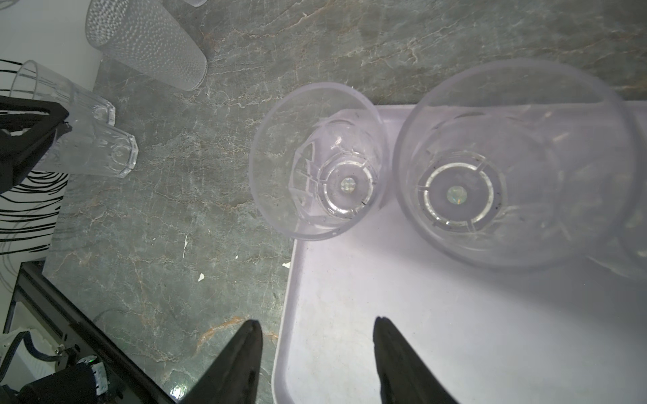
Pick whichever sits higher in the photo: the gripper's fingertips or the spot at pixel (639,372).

In the photo, the gripper's fingertips appear higher than the spot at pixel (639,372).

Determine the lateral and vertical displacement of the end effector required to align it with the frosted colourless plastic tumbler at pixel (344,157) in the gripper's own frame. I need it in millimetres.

You'd move 29 millimetres to the right and 25 millimetres up.

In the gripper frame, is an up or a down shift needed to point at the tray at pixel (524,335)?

For pointing at the tray at pixel (524,335), the required vertical shift in the gripper frame is down.

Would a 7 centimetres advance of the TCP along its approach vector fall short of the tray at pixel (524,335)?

no

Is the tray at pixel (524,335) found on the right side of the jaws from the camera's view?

yes

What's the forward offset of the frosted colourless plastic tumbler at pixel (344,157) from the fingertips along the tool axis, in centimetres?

14.5 centimetres ahead.

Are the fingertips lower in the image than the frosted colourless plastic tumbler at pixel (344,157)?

Yes.

